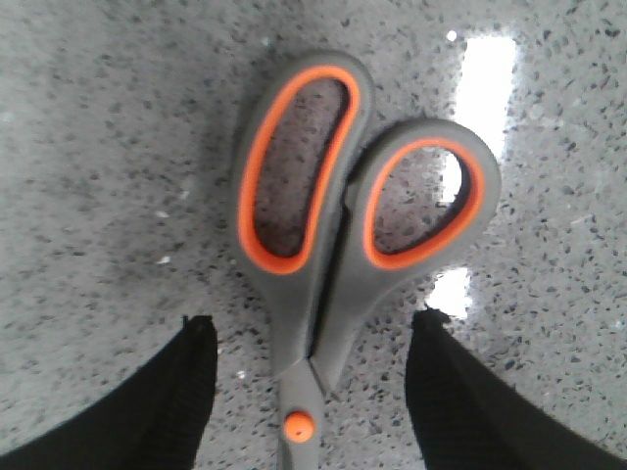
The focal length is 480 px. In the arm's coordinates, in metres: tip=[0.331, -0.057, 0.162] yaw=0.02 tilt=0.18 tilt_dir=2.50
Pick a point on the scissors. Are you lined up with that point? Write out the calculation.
Scissors: at (320, 291)
Spot straight below the gripper: (327, 289)
Error right in the image: about -0.002 m
Error up in the image: about -0.001 m
Image right, in the arm's axes = (cos(yaw), sin(yaw)) = (cos(0.02), sin(0.02)) = (1.000, 0.020)
Image up, in the arm's axes = (-sin(yaw), cos(yaw)) = (-0.020, 1.000)
Move = error right * image right + error up * image up = -0.002 * (1.000, 0.020) + (-0.001) * (-0.020, 1.000) = (-0.002, -0.001) m
New position = tip + move = (0.331, -0.057) + (-0.002, -0.001) = (0.329, -0.058) m
Distance to move = sqrt((-0.002)^2 + (-0.001)^2) = 0.002 m
Lined up (within 0.02 m)? 0.002 < 0.02, so yes
